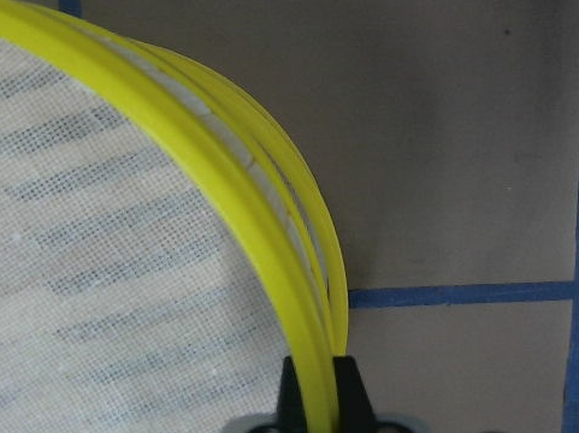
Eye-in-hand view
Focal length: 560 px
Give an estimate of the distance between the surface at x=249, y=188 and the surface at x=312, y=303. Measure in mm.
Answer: 29 mm
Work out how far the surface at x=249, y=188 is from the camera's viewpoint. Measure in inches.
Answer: 4.7 in
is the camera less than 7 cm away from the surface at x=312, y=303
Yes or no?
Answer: No
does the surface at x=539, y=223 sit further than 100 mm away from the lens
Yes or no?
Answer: Yes
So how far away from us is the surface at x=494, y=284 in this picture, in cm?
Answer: 28.1 cm
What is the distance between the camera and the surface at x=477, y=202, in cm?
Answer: 27.2 cm
